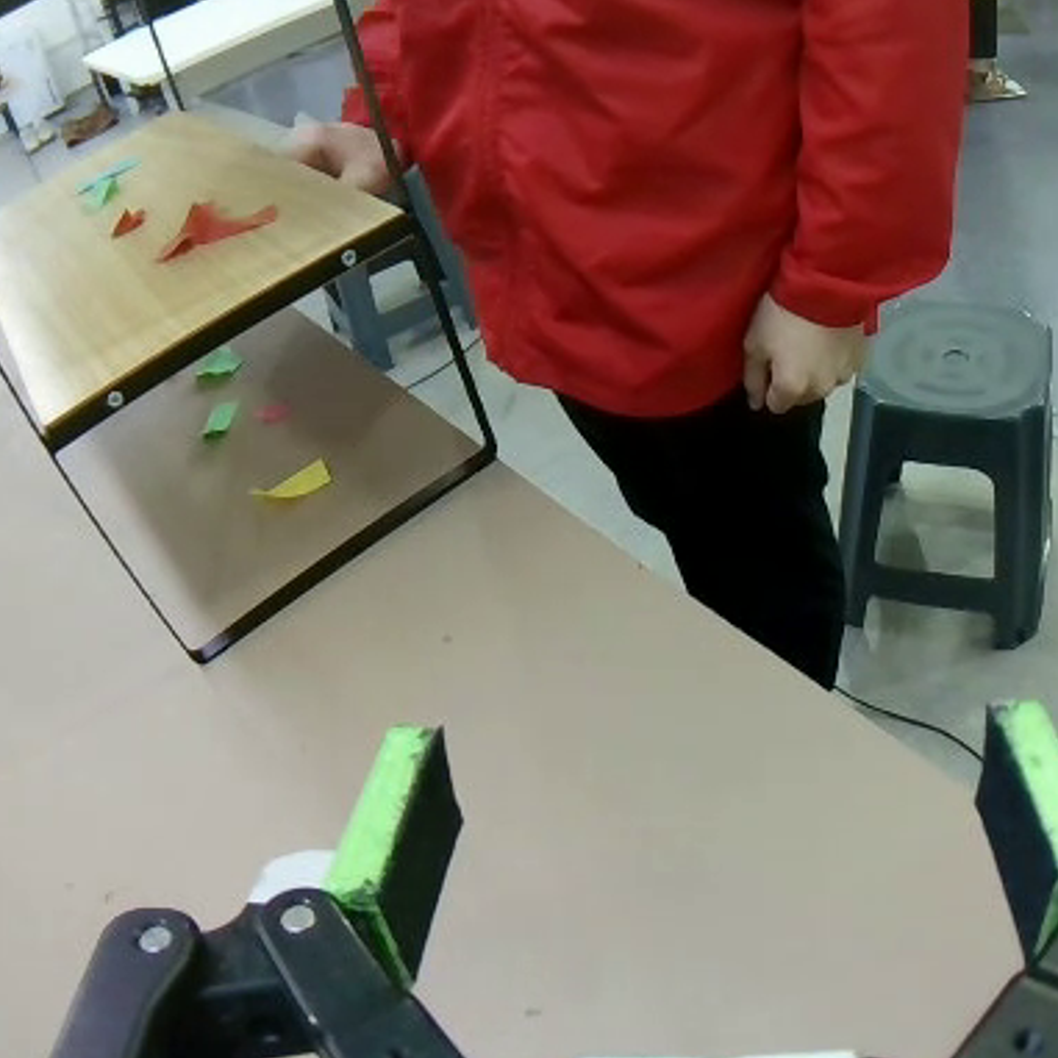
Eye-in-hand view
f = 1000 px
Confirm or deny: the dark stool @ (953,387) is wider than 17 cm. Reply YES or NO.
YES.
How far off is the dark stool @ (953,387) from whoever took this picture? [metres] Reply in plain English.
Seen from the camera, the dark stool @ (953,387) lies at a depth of 1.27 m.
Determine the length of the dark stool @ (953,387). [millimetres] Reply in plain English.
The longest measurement of the dark stool @ (953,387) is around 441 mm.
